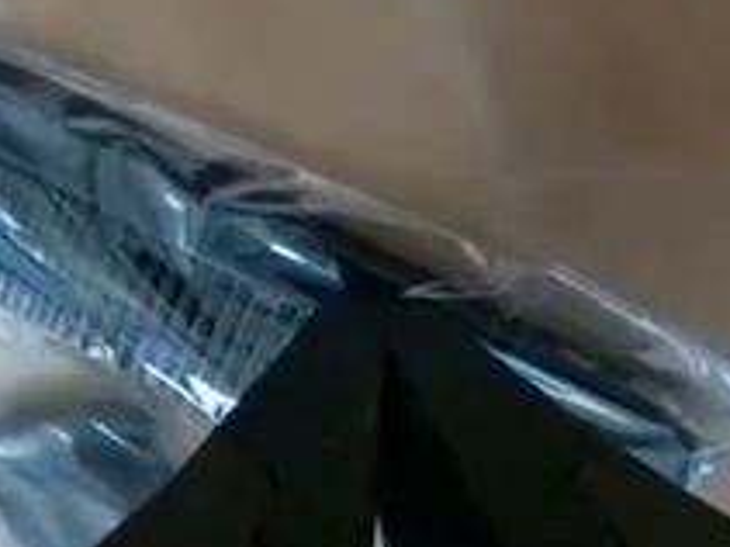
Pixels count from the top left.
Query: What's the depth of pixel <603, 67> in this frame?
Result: 9.0 cm.
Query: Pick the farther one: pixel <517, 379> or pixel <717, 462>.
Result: Pixel <717, 462>.
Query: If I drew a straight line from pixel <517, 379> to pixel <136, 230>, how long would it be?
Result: 4.2 cm.
